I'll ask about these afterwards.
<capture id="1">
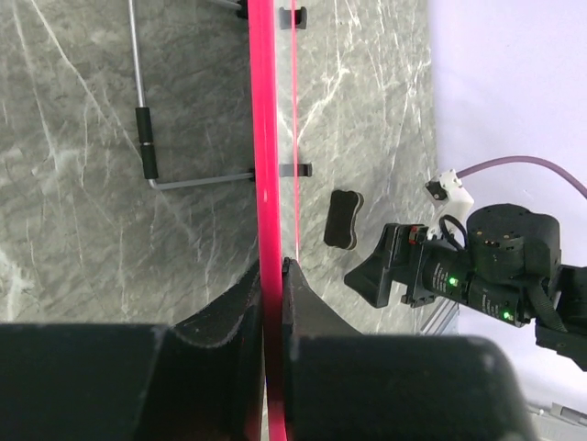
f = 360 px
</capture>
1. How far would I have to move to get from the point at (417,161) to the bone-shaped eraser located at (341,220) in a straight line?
About 9.9 inches apart.
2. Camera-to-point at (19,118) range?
Roughly 8.7 inches.
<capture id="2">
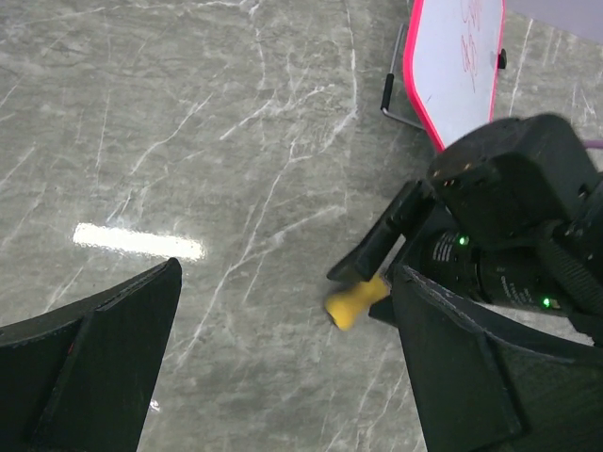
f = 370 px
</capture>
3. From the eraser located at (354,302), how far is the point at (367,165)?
Somewhere around 6.8 inches.
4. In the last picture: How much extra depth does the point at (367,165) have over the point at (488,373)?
Just about 15.5 inches.
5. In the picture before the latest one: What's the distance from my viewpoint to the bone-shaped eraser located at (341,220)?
It's 17.3 inches away.
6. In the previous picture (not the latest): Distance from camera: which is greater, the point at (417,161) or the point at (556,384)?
I think the point at (556,384).
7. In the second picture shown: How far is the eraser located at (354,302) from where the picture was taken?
Approximately 15.9 inches.
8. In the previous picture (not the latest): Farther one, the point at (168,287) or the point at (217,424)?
The point at (168,287), it's more distant.
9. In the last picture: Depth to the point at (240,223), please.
About 16.1 inches from the camera.
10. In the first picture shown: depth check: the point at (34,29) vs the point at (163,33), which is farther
the point at (163,33)
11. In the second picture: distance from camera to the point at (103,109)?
Close to 15.3 inches.
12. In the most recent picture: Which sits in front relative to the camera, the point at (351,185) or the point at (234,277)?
Pretty sure it's the point at (234,277).
